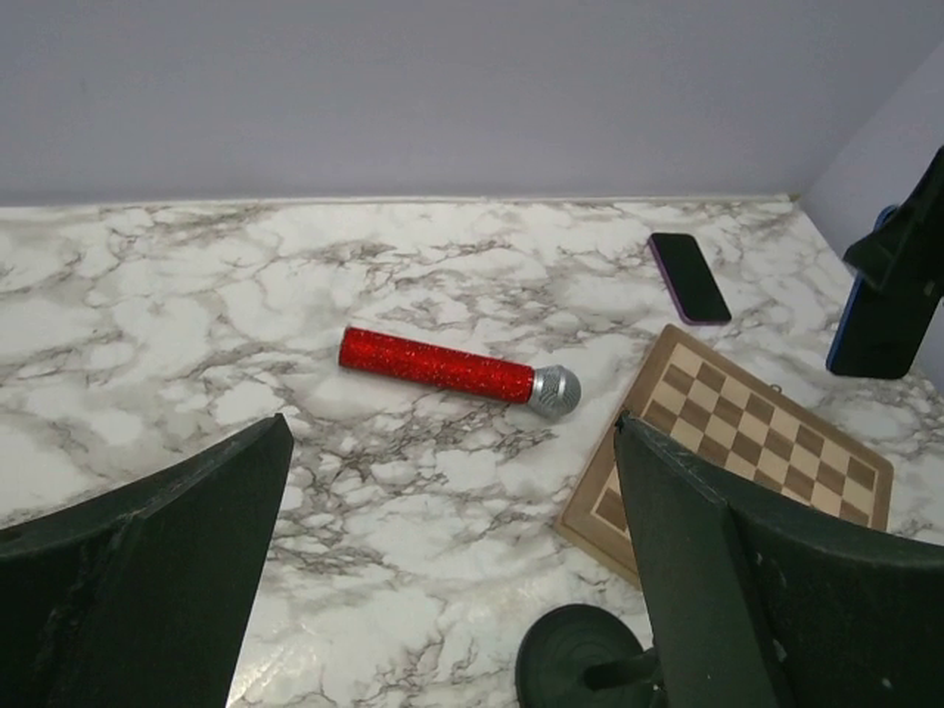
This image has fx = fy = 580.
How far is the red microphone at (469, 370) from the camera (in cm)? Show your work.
Actual size ~ 22.9 cm
Opposite edges: (342, 339), (578, 397)
Apparent size = sqrt((578 - 342)**2 + (397 - 339)**2) = 243 px
Distance = focal length * actual size / apparent size = 580 * 22.9 / 243 = 54.7 cm
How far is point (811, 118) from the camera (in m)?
0.795
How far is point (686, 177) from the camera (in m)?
0.827
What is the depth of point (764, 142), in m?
0.809
